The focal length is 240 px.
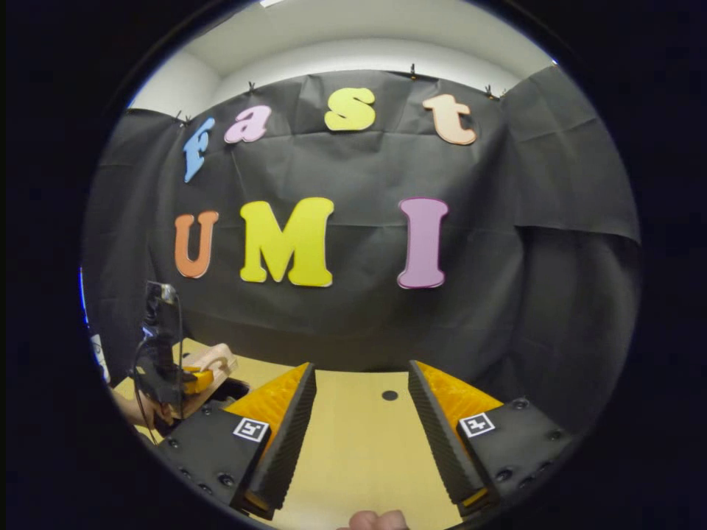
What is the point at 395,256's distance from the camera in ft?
2.497

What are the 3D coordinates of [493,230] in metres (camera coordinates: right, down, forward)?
(0.528, -0.163, 0.801)

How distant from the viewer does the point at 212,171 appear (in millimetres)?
870

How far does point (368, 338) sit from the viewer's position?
81.5cm

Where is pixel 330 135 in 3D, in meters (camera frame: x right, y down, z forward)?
(-0.086, -0.559, 0.796)

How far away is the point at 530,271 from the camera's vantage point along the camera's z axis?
82.7 centimetres

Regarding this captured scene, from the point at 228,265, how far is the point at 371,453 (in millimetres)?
884

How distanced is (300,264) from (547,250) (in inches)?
37.96

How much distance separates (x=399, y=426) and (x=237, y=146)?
1310 millimetres

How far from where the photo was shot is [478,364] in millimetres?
846

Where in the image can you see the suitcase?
(212,359)

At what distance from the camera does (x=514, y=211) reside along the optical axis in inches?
32.23

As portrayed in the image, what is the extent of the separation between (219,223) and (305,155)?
0.453 m

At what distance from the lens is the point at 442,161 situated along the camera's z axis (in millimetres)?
744

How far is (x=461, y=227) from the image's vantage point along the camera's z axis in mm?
765
